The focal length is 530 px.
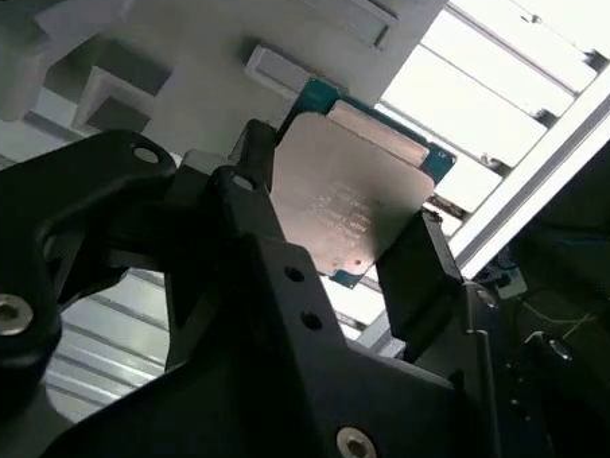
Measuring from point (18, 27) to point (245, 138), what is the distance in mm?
82

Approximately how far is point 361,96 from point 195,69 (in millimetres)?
94

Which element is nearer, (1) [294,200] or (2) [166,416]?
(2) [166,416]

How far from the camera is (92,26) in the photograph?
0.759 ft

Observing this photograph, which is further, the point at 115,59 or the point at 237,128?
the point at 237,128

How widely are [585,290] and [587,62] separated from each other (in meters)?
1.280

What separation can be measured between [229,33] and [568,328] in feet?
4.903

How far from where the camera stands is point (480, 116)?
0.314 meters

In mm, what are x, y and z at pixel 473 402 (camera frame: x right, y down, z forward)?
(27, 27, 85)

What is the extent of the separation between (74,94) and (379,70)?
0.174m

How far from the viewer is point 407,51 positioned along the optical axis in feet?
0.936

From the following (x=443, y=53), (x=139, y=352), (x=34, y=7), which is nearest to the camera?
(x=34, y=7)

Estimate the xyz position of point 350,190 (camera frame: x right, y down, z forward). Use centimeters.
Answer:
(1.2, -1.0, 14.1)

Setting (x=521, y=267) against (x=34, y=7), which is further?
(x=521, y=267)

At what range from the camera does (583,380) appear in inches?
4.08

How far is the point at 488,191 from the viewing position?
34.3 centimetres

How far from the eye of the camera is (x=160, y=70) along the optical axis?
29.0 centimetres

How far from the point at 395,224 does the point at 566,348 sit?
5.3cm

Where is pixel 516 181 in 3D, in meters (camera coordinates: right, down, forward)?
(0.134, -0.030, 0.337)

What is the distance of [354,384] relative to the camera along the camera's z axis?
0.070 meters

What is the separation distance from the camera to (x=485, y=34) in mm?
288

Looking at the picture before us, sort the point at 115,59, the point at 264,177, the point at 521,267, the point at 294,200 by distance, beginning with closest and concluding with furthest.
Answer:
the point at 264,177 < the point at 294,200 < the point at 115,59 < the point at 521,267

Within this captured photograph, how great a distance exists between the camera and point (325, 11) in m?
0.264
